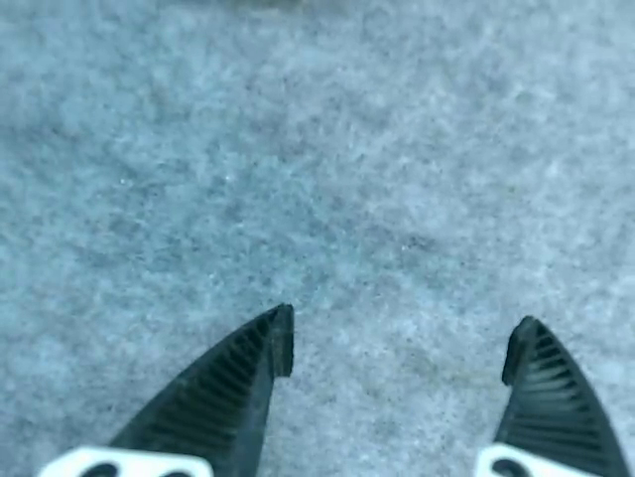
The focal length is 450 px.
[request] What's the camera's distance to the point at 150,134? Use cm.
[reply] 11.4 centimetres
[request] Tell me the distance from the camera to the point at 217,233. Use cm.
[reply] 11.8 centimetres
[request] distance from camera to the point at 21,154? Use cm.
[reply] 11.4 centimetres
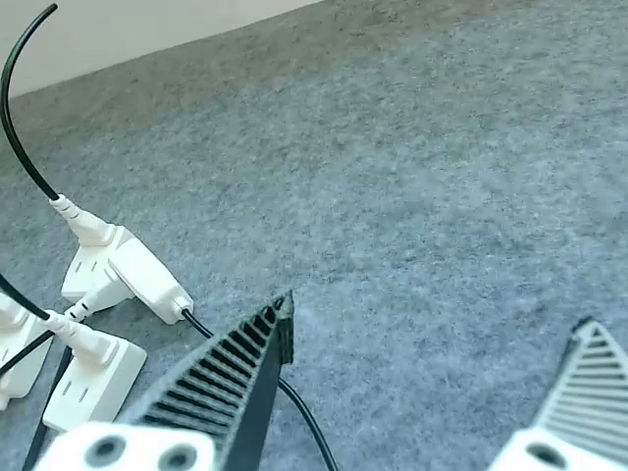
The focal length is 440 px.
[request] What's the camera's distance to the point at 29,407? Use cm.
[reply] 23.8 centimetres
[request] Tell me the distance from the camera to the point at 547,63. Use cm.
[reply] 28.0 centimetres
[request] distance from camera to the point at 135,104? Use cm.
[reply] 39.3 centimetres
